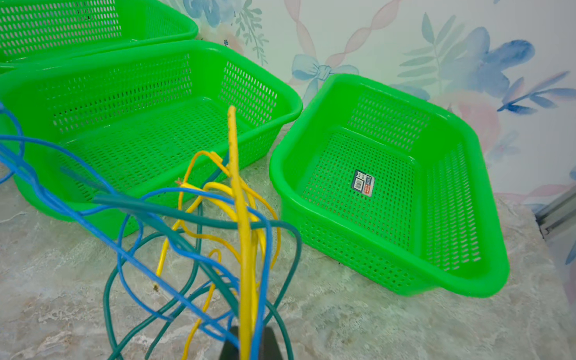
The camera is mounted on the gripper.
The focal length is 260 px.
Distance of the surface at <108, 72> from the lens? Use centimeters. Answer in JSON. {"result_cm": 38.0}
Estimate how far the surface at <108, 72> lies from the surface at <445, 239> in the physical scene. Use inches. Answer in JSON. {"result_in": 21.2}
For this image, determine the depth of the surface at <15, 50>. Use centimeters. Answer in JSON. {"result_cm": 45.6}
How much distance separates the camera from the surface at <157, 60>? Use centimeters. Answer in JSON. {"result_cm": 43.7}
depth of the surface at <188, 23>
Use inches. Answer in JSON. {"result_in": 21.6}
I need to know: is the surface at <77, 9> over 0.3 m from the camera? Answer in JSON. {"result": true}
